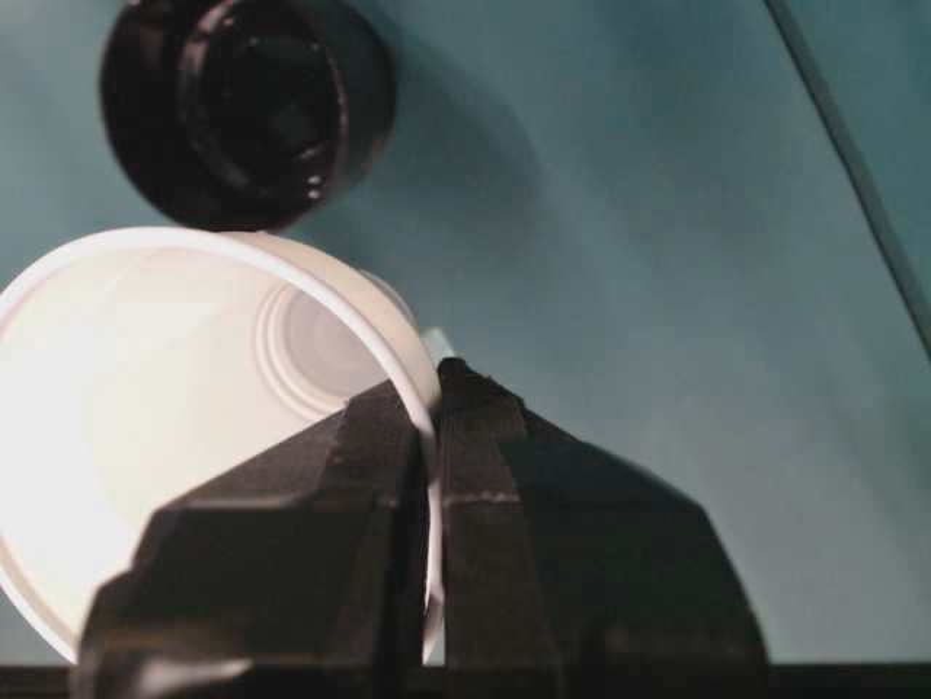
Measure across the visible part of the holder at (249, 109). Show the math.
Actual size ~ 8.9 cm
Edge pixels: (102, 115), (394, 115)
Apparent size = 394 - 102 = 292 px
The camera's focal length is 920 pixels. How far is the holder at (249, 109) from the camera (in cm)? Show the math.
Distance = focal length * actual size / apparent size = 920 * 8.9 / 292 = 28.0 cm
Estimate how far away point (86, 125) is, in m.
0.326
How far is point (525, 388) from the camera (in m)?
0.335
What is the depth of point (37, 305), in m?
0.127
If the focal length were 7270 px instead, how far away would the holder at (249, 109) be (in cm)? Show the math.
Distance = focal length * actual size / apparent size = 7270 * 8.9 / 292 = 221.6 cm
